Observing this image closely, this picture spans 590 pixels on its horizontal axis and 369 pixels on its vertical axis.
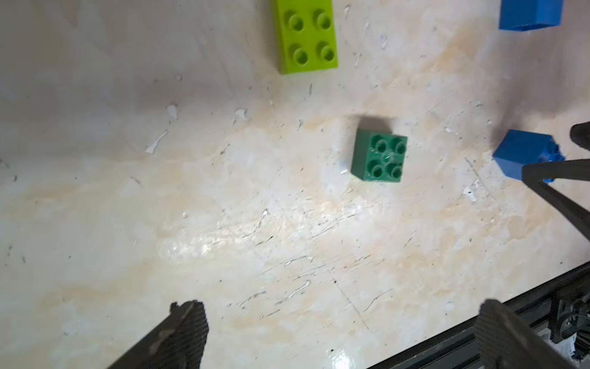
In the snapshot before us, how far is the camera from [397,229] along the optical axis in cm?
23.5

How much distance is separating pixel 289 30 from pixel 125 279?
0.523ft

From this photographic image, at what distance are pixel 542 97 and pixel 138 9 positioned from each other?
1.103 feet

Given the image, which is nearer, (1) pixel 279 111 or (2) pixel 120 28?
(2) pixel 120 28

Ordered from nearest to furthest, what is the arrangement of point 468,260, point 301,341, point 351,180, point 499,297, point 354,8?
point 354,8, point 351,180, point 301,341, point 468,260, point 499,297

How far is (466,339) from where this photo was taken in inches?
11.88

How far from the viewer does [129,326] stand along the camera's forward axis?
0.193 meters

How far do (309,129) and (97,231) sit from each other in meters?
0.127

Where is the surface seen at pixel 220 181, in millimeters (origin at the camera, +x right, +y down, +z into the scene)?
(-43, -3, 184)

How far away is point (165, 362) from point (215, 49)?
0.138 metres

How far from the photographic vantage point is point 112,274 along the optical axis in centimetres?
18.2

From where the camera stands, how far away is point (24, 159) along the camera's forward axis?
0.156 m

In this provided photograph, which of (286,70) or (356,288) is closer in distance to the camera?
(286,70)

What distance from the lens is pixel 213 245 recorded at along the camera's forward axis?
0.194 m

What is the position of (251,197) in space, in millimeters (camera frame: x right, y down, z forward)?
(-26, 7, 192)

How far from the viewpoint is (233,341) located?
0.217 metres

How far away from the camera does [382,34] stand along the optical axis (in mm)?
186

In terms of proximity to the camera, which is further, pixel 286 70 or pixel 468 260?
pixel 468 260

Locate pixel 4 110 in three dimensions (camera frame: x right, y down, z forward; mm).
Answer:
(-129, -33, 149)

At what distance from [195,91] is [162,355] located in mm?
123

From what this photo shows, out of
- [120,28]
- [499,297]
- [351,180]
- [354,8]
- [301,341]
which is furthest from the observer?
[499,297]

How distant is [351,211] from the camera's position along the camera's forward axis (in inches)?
8.54

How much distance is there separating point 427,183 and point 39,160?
0.801 ft
